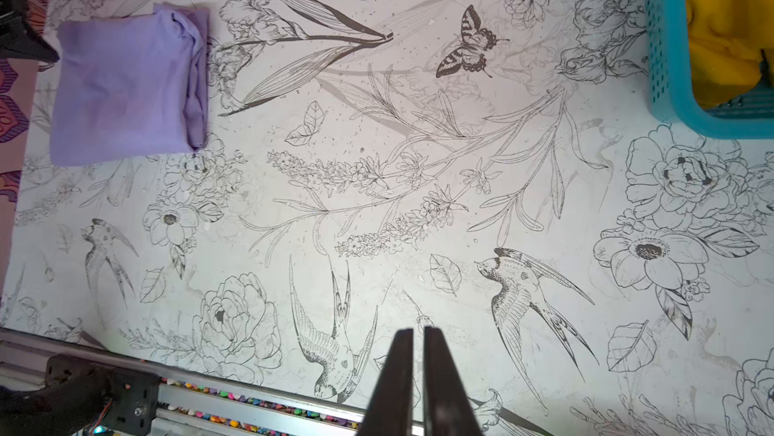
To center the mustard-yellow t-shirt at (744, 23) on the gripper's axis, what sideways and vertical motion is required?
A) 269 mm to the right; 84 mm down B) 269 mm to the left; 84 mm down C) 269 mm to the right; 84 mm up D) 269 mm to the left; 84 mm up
C
